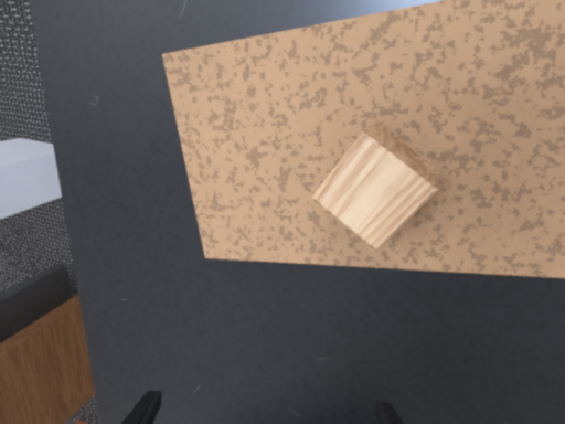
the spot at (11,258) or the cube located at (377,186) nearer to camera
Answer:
the cube located at (377,186)
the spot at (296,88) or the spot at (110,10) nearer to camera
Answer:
the spot at (296,88)
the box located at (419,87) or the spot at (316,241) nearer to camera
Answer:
the box located at (419,87)
